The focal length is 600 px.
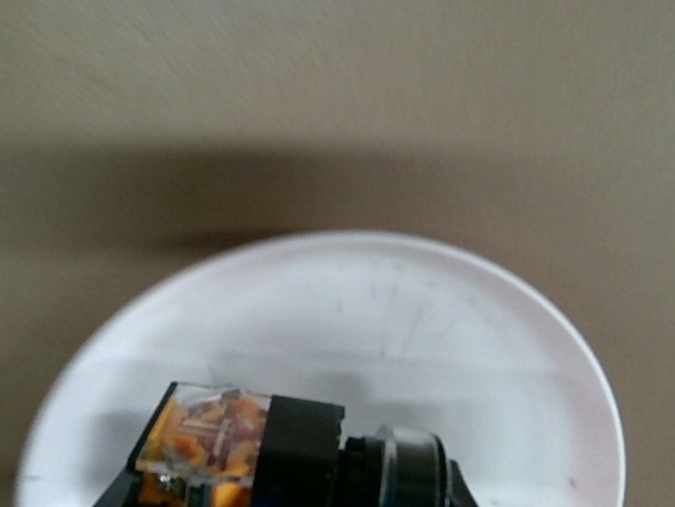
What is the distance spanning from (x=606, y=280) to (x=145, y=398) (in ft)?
0.49

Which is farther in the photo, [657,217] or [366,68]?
[657,217]

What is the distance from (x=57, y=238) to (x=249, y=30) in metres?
0.08

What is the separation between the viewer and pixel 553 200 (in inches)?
7.32

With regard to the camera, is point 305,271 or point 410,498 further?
point 305,271

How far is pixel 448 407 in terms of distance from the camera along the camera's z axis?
0.20 m

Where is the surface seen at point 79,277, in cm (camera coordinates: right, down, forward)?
(-7.5, 0.7, 17.3)

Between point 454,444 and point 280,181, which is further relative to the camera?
point 454,444

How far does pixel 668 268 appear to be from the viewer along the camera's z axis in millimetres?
197

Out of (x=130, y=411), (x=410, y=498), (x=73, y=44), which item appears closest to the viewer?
(x=410, y=498)

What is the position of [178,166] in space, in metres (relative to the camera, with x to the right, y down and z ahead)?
(-0.045, -0.025, 0.169)

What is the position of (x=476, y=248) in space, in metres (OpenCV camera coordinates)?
(0.043, -0.002, 0.187)

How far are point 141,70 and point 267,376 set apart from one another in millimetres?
96

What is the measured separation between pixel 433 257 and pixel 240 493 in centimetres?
8.6

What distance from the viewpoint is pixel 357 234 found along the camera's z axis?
166mm

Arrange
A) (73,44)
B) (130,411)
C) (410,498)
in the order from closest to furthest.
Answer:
(410,498), (73,44), (130,411)

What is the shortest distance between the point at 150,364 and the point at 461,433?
4.06 inches

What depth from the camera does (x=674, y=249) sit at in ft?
0.64

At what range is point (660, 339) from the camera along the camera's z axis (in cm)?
20.3

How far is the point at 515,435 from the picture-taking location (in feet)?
0.66

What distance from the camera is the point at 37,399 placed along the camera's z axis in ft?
0.59

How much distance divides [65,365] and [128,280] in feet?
0.11

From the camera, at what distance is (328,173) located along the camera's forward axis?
0.575 feet
